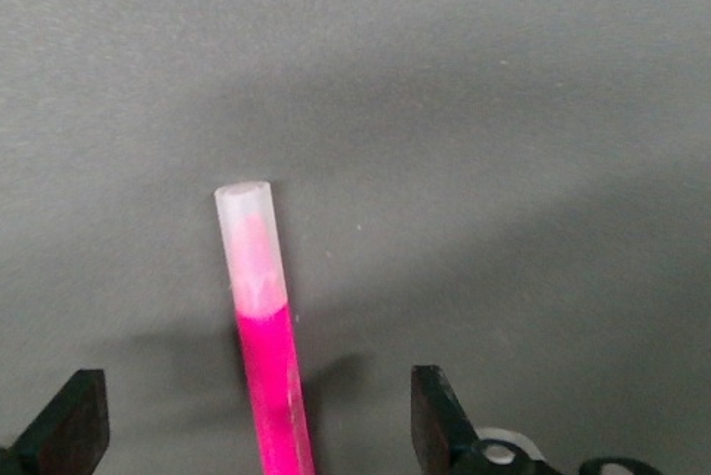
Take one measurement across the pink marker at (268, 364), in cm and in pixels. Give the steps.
True size ≈ 1.5 cm
Opposite edges: (246, 368), (297, 359)
Size in the image = √((297 − 246)² + (368 − 359)²) = 52 px
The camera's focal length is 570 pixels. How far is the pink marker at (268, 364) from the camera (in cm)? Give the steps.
Distance = focal length × true size / size in the image = 570 × 1.5 / 52 = 16.4 cm
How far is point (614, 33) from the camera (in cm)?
16.2
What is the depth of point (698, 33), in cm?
16.3
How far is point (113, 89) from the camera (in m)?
0.158
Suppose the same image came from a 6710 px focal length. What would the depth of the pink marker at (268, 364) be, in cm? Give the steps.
Distance = focal length × true size / size in the image = 6710 × 1.5 / 52 = 193.6 cm
